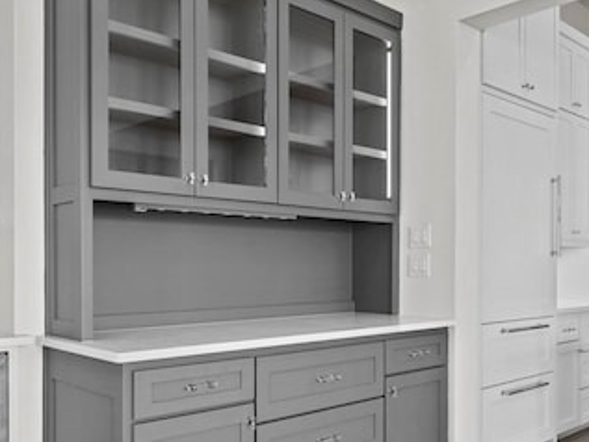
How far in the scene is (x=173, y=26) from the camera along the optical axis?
2469 mm

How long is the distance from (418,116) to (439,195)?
431 millimetres

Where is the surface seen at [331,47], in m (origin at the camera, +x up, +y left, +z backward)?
(0.79, -0.16, -3.09)

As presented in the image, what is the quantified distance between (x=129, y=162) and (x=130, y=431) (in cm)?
94

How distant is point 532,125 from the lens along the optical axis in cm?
374

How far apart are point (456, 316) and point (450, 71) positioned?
3.82ft

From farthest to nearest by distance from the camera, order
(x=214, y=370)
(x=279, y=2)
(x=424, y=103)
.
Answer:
(x=424, y=103), (x=279, y=2), (x=214, y=370)

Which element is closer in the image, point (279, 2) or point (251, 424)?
point (251, 424)

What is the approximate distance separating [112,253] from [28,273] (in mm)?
355

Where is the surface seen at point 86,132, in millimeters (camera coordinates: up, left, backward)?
(299, 710, -2211)

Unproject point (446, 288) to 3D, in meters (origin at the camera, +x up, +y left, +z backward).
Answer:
(-0.33, -0.72, -3.20)

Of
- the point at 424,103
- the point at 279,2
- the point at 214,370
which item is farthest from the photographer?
the point at 424,103

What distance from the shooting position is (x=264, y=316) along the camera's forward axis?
3135mm

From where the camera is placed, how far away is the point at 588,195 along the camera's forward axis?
4.87 meters

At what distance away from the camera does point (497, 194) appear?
11.3 ft

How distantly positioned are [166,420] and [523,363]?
228 cm

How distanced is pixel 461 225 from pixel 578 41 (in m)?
2.28

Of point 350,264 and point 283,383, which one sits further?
point 350,264

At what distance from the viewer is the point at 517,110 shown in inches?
143

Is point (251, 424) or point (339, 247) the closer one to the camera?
point (251, 424)

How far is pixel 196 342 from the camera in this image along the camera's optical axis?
2138 millimetres

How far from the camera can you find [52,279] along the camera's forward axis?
2337mm

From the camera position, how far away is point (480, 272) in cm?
330
